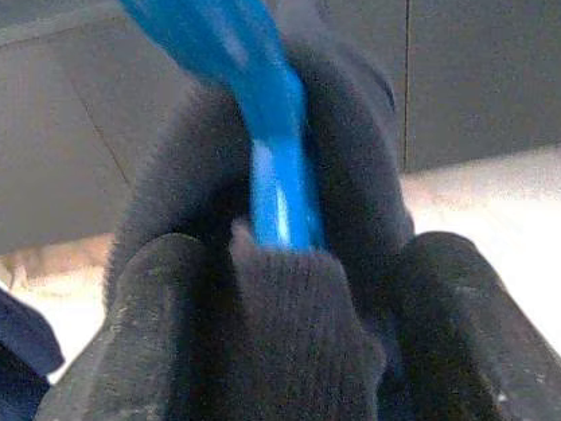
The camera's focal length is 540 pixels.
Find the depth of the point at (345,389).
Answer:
roughly 6.6 cm
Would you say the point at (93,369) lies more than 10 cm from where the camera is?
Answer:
no
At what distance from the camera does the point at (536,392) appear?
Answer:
roughly 5.8 cm
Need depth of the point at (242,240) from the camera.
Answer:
roughly 8.0 cm
